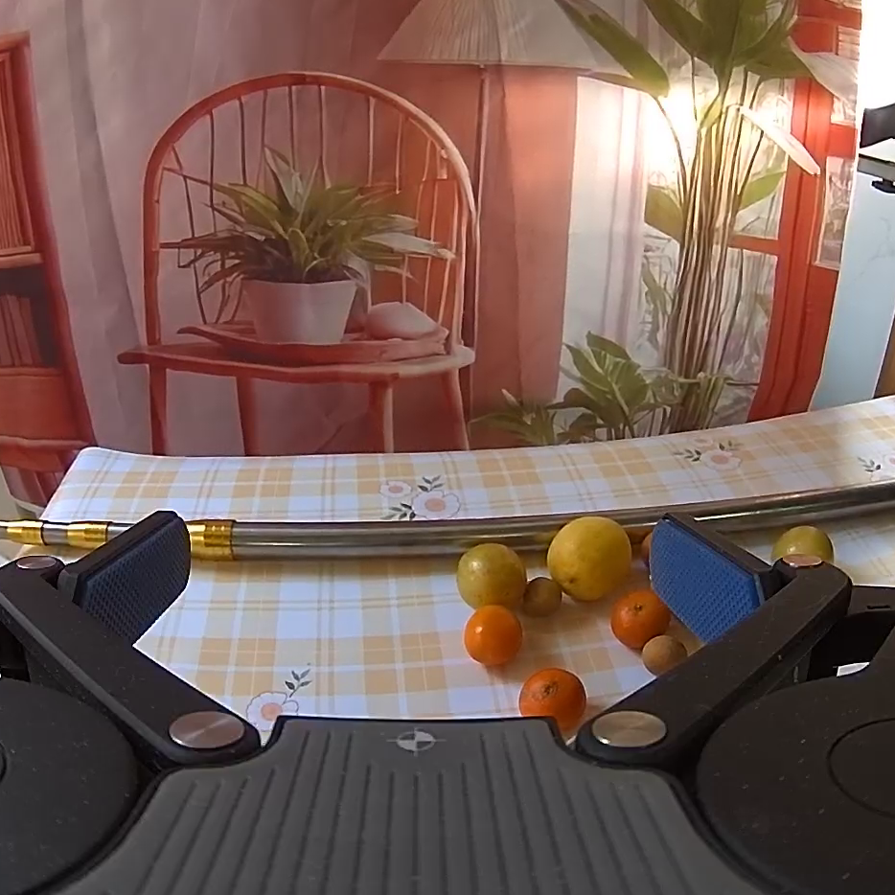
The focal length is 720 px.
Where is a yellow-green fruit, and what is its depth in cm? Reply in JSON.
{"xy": [586, 555], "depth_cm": 44.3}
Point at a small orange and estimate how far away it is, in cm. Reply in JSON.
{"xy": [491, 637], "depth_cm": 40.4}
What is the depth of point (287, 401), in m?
0.936
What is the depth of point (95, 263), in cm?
85.1
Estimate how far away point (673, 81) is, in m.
0.758
